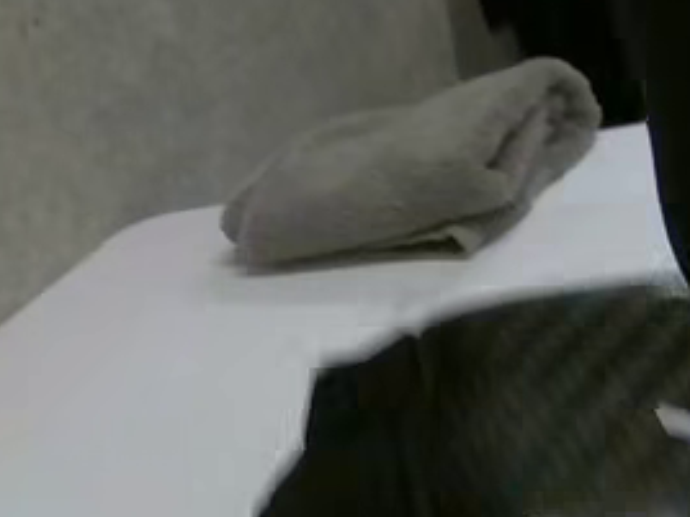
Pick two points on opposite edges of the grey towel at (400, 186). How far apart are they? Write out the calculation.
Actual size ≈ 26.0 cm
Edge pixels: (229, 239), (599, 125)
Size in pixels = √((599 - 229)² + (239 - 125)²) = 387 px
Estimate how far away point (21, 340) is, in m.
0.784
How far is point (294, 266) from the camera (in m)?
0.692
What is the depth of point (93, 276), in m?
0.867
